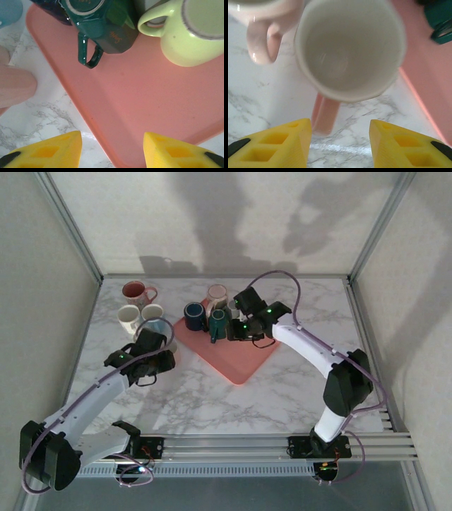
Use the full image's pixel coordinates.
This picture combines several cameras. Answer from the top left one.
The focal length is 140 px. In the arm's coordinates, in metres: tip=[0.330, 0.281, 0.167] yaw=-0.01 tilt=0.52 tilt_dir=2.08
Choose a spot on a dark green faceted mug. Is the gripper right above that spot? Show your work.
Dark green faceted mug: at (105, 24)
Going straight down, the gripper lands at: (137, 107)
Offset right in the image: about -0.023 m
Offset up in the image: about 0.103 m
Image right, in the arm's axes = (cos(yaw), sin(yaw)) = (cos(-0.01), sin(-0.01)) = (1.000, -0.010)
Image up, in the arm's axes = (-sin(yaw), cos(yaw)) = (0.010, 1.000)
Move = offset right * image right + offset up * image up = -0.023 * (1.000, -0.010) + 0.103 * (0.010, 1.000) = (-0.022, 0.103) m
Target = tip + move = (0.330, 0.281) + (-0.022, 0.103) = (0.308, 0.384) m
Length of the move = sqrt((-0.022)^2 + 0.103^2) = 0.105 m
Lined up (within 0.02 m)? 0.105 >= 0.02, so no
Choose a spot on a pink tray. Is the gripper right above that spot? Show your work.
Pink tray: at (157, 97)
Going straight down, the gripper lands at: (137, 107)
Offset right in the image: about 0.034 m
Offset up in the image: about 0.017 m
Image right, in the arm's axes = (cos(yaw), sin(yaw)) = (cos(-0.01), sin(-0.01)) = (1.000, -0.010)
Image up, in the arm's axes = (-sin(yaw), cos(yaw)) = (0.010, 1.000)
Move = offset right * image right + offset up * image up = 0.034 * (1.000, -0.010) + 0.017 * (0.010, 1.000) = (0.034, 0.017) m
Target = tip + move = (0.330, 0.281) + (0.034, 0.017) = (0.364, 0.298) m
Length of the move = sqrt(0.034^2 + 0.017^2) = 0.038 m
Lined up (within 0.02 m)? 0.038 >= 0.02, so no
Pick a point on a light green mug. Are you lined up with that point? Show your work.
Light green mug: at (189, 42)
Going straight down, the gripper lands at: (137, 107)
Offset right in the image: about 0.060 m
Offset up in the image: about 0.078 m
Image right, in the arm's axes = (cos(yaw), sin(yaw)) = (cos(-0.01), sin(-0.01)) = (1.000, -0.010)
Image up, in the arm's axes = (-sin(yaw), cos(yaw)) = (0.010, 1.000)
Move = offset right * image right + offset up * image up = 0.060 * (1.000, -0.010) + 0.078 * (0.010, 1.000) = (0.061, 0.077) m
Target = tip + move = (0.330, 0.281) + (0.061, 0.077) = (0.391, 0.358) m
Length of the move = sqrt(0.061^2 + 0.077^2) = 0.098 m
Lined up (within 0.02 m)? 0.098 >= 0.02, so no
